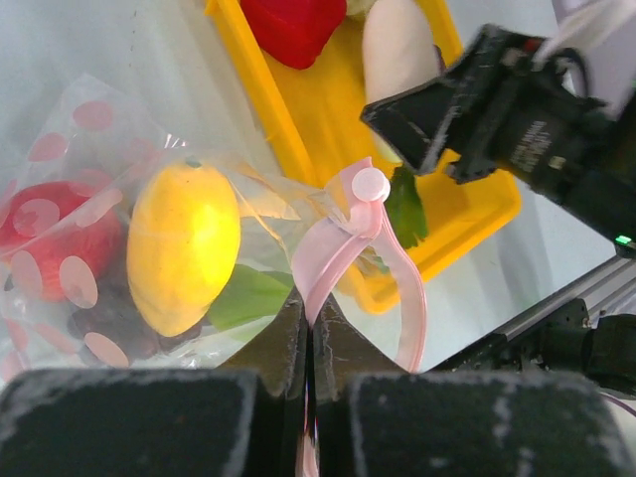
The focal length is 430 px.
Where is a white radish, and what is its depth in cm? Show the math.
Position in the image: (397, 47)
Endpoints: (363, 53), (434, 44)
Apparent size = √((434 - 363)² + (53 - 44)²) = 72 px
Actual size ≈ 5.4 cm
Distance = focal length · actual size / apparent size = 430 · 5.4 / 72 = 32.2 cm
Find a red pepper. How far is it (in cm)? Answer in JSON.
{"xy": [294, 25], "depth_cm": 37.3}
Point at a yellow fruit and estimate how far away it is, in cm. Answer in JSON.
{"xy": [183, 240], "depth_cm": 23.5}
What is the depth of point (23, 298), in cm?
30.1
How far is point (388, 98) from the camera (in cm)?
31.8
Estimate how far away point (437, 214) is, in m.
0.501
